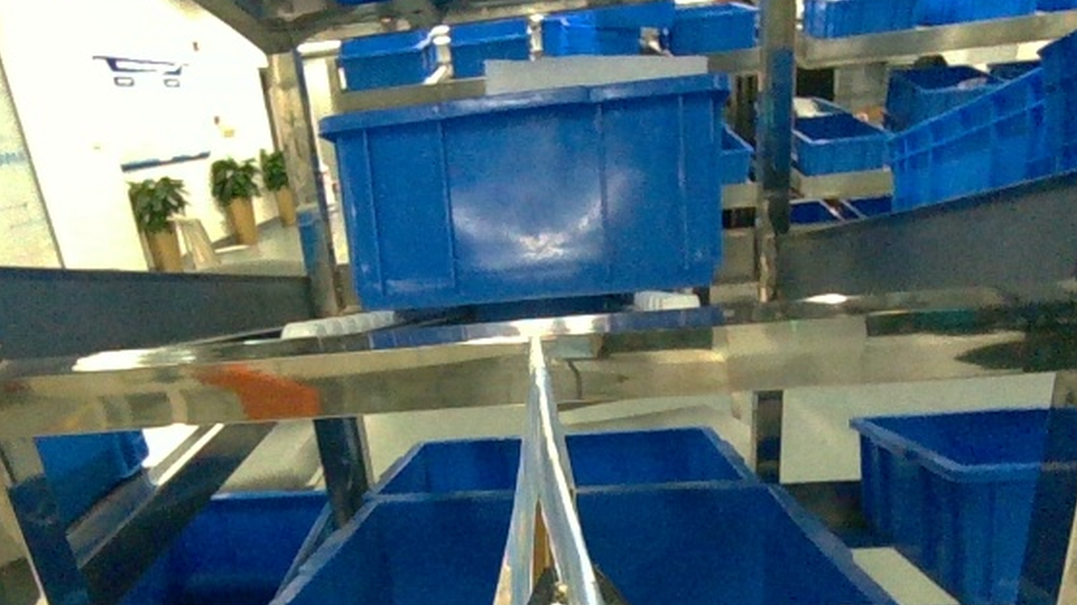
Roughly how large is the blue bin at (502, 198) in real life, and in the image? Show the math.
Physical size ~ 32.5 cm
Edge pixels: (347, 214), (719, 178)
Size in the image = sqrt((719 - 347)**2 + (214 - 178)**2) = 374 px
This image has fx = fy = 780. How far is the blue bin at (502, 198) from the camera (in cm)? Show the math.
Depth = focal length * physical size / size in the image = 780 * 32.5 / 374 = 67.8 cm
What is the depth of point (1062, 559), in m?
0.415
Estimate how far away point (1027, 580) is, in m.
0.448
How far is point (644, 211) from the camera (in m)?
0.666
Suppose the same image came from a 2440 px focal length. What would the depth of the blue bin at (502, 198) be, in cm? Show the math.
Depth = focal length * physical size / size in the image = 2440 * 32.5 / 374 = 212.0 cm
